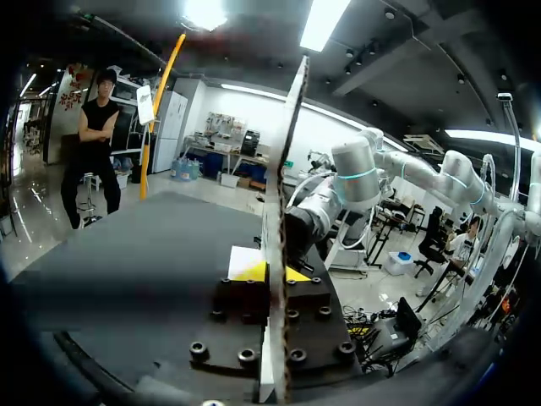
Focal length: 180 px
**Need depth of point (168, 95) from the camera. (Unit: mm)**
The camera is 3006 mm from point (168, 95).

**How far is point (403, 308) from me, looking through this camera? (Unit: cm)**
It's roughly 67.3 cm from the lens.

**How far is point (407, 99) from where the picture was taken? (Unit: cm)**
It's 279.2 cm away.

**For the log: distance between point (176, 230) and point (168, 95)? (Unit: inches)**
Just about 159.5 in.

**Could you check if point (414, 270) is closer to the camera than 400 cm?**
yes

